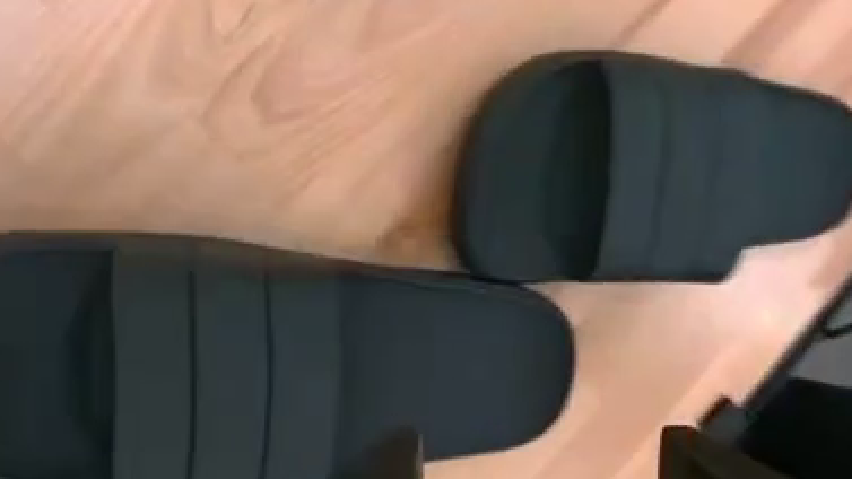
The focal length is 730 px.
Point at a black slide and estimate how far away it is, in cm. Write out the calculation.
Pixel: (647, 166)
Edges: (659, 59), (659, 279)
Size in the image = 279 - 59 = 220 px
True size ≈ 8.8 cm
Distance from the camera = focal length · true size / size in the image = 730 · 8.8 / 220 = 29.2 cm
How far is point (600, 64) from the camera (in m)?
0.288
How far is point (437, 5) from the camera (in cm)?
27.8
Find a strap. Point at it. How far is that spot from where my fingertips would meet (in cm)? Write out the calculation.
Where the fingertips would meet: at (544, 452), depth ≈ 11.0 cm
Strap: at (301, 292), depth ≈ 22.8 cm
Forward = object depth - fingertip depth = 22.8 - 11.0 = 11.8 cm
Right of the fingertips ≈ -6.4 cm
Down from the fingertips ≈ -2.9 cm
Distance = √(forward² + right² + down²) = √(11.8² + (-6.4)² + (-2.9)²) = 13.7 cm
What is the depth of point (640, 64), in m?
0.292
